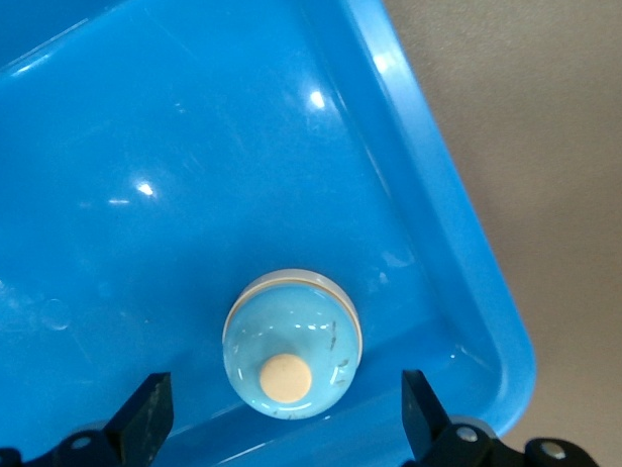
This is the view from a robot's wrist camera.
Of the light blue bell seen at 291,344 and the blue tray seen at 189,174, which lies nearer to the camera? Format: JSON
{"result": "light blue bell"}

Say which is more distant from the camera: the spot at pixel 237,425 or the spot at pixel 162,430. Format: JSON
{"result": "spot at pixel 237,425"}

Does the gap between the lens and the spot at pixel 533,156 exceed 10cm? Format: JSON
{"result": true}

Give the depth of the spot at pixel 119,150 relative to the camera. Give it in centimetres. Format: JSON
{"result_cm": 18.0}

